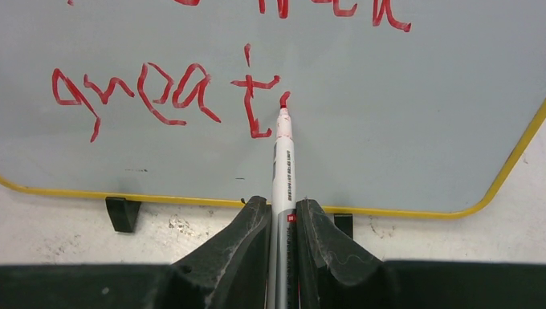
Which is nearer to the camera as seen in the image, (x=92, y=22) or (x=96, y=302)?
(x=96, y=302)

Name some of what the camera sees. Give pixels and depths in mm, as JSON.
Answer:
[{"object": "silver marker", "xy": [283, 171], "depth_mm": 159}]

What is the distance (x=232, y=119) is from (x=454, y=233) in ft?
0.631

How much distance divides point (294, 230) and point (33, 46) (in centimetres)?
16.9

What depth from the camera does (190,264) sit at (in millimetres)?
76

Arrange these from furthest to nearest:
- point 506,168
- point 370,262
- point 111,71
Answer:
point 506,168
point 111,71
point 370,262

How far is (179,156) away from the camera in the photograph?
23.1 centimetres

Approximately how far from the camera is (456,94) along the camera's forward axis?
18.4cm

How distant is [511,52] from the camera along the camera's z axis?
0.167 metres

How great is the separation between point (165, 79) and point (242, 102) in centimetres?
4.4

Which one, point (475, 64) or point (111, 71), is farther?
point (111, 71)

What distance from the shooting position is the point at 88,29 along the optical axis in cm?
18.0

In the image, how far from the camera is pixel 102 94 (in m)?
0.204

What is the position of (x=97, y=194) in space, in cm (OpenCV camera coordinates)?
(-12.8, 2.9, 25.9)

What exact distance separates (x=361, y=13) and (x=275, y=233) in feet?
0.360

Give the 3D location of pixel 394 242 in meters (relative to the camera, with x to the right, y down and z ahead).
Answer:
(0.093, 0.067, 0.259)

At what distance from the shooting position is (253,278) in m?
0.078

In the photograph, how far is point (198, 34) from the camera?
177mm
